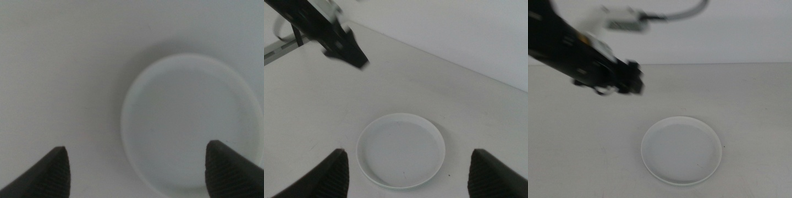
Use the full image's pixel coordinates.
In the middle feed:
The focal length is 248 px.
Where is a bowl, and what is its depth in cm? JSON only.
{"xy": [401, 149], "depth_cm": 53.6}
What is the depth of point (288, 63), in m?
0.78
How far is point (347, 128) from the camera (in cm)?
58.4
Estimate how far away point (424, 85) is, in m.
0.68
